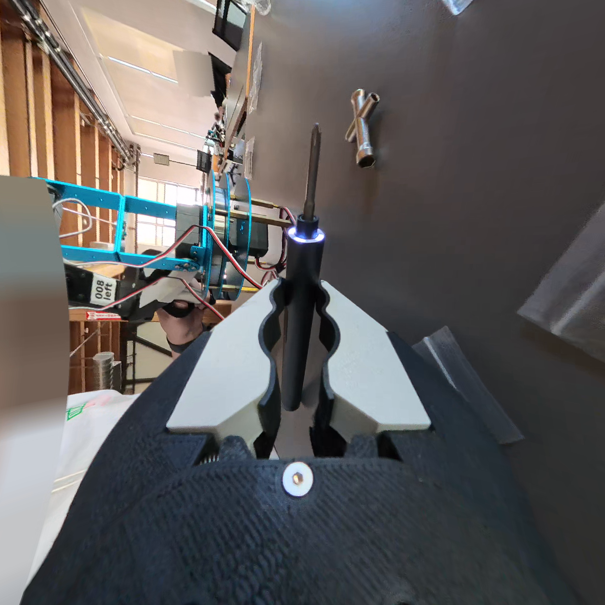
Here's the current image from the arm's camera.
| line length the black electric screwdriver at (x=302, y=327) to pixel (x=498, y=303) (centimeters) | 8.5 |
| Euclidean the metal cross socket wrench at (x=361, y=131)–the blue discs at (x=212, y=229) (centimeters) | 12.1 |
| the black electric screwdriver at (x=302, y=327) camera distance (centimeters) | 13.8 |
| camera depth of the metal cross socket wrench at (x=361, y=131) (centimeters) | 13.9 |
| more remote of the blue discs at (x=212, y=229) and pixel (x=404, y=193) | blue discs at (x=212, y=229) |
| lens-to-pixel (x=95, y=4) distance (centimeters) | 357.4 |
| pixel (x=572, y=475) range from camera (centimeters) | 6.5 |
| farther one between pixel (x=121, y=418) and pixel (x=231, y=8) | pixel (x=231, y=8) |
